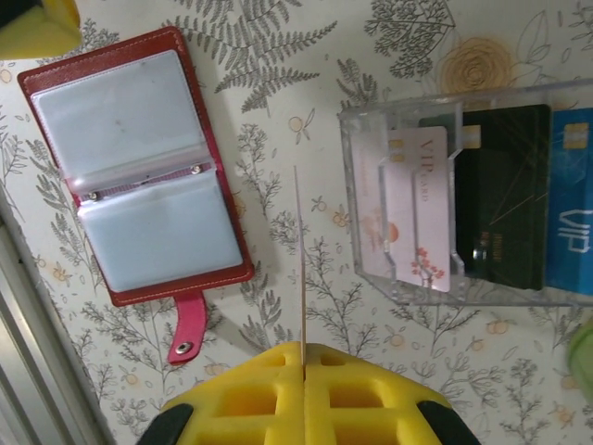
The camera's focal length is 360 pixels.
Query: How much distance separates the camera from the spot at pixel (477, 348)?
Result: about 0.247 m
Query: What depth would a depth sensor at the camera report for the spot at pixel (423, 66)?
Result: about 0.201 m
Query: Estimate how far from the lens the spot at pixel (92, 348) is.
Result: about 0.273 m
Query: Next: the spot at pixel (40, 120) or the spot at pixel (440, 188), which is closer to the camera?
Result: the spot at pixel (440, 188)
